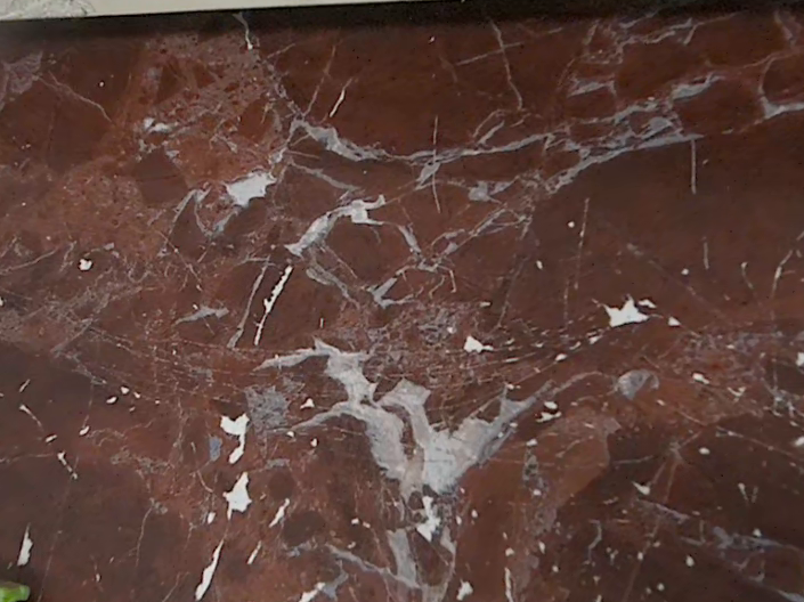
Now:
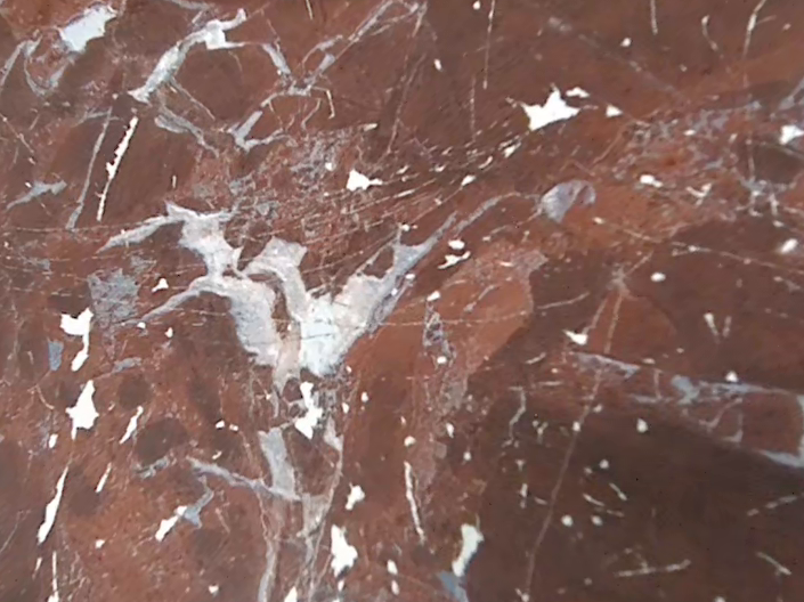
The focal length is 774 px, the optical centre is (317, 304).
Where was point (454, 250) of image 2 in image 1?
[548, 409]
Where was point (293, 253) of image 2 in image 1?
[419, 394]
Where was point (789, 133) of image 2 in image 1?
[803, 359]
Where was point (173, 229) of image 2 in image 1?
[320, 361]
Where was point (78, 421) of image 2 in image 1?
[233, 504]
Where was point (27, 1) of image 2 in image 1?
[199, 157]
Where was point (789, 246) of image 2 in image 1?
[801, 441]
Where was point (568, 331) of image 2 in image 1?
[635, 483]
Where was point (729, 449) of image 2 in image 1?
[753, 586]
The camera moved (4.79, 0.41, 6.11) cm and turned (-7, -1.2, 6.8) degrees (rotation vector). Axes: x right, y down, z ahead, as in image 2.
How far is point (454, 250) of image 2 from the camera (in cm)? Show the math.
In image 1: (548, 409)
Lens distortion: small
With the camera's turn undone = (548, 409) rotated by (7, 1.2, -6.8) degrees = (569, 285)
Parallax in x = 569 - 454 = 115 px
Pixels from centre = 569 - 317 = 252 px
Depth = (focal length × move right - pixels from centre × move ahead) / parallax = (774 × 4.79 - 252 × 6.11) / 115 = (3707.46 - 1539.72) / 115 = 2167.74 / 115 = 18.8 cm
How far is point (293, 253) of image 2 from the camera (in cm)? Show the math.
In image 1: (419, 394)
Lens distortion: small
With the camera's turn undone = (419, 394) rotated by (7, 1.2, -6.8) degrees = (439, 286)
Parallax in x = 439 - 293 = 146 px
Pixels from centre = 439 - 317 = 122 px
Depth = (focal length × move right - pixels from centre × move ahead) / parallax = (774 × 4.79 - 122 × 6.11) / 146 = (3707.46 - 745.42) / 146 = 2962.04 / 146 = 20.3 cm
